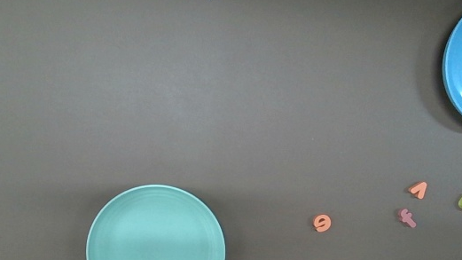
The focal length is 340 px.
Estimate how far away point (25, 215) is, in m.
0.504
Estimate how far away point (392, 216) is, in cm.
51.9
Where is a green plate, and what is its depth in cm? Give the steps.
Location: (156, 250)
Edge pixels: (86, 251), (224, 251)
Size in the image = 224 - 86 = 138 px
Physical size ~ 19.8 cm
Depth = focal length * physical size / size in the image = 340 * 19.8 / 138 = 48.8 cm
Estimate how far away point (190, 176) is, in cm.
50.5
